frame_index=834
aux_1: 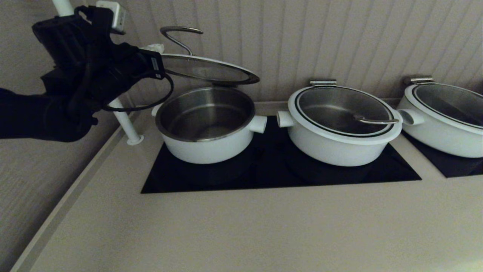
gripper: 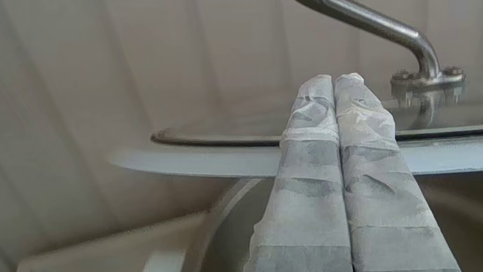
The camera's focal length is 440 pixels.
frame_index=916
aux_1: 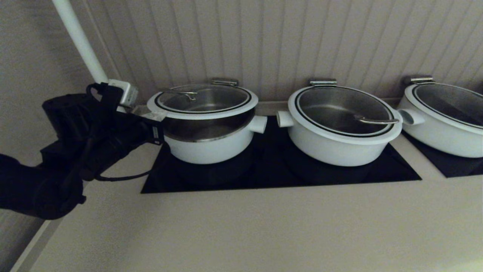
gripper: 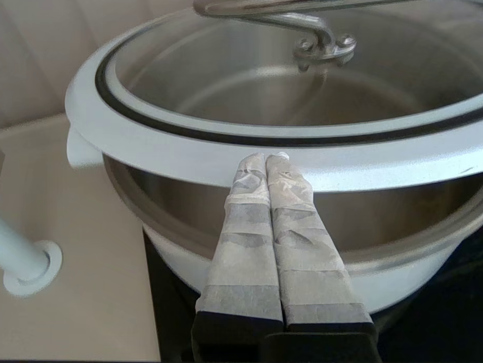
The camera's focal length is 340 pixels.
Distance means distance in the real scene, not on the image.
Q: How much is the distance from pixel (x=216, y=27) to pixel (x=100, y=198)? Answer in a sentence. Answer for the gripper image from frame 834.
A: The estimated distance from pixel (x=100, y=198) to pixel (x=216, y=27) is 24cm.
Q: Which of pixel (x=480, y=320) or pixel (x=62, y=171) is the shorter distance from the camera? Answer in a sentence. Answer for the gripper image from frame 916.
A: For pixel (x=480, y=320) versus pixel (x=62, y=171), closer to the camera is pixel (x=480, y=320).
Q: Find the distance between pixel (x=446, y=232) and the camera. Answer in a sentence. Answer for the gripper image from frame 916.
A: The distance between the lens and pixel (x=446, y=232) is 20cm.
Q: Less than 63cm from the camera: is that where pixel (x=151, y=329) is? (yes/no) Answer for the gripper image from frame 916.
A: yes
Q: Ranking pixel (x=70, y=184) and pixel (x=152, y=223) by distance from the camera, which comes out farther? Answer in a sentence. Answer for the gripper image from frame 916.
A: When pixel (x=70, y=184) and pixel (x=152, y=223) are compared by camera distance, the farther is pixel (x=70, y=184).
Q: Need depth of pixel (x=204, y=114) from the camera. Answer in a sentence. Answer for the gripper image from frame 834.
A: Pixel (x=204, y=114) is at a depth of 49cm.
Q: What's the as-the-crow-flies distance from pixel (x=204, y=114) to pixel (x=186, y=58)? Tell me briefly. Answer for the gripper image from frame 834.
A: Straight-line distance, pixel (x=204, y=114) to pixel (x=186, y=58): 7cm.
